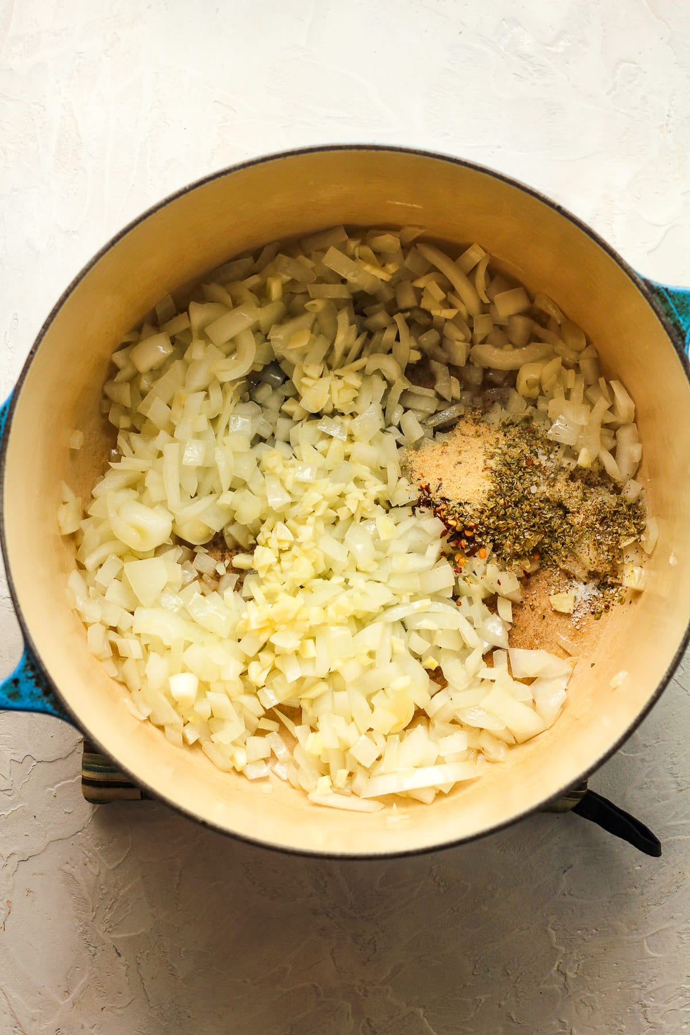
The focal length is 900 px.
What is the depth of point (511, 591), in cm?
31.1
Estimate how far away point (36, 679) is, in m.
0.250
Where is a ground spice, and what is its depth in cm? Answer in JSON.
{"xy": [524, 502], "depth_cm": 30.7}
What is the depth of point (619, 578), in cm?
30.6
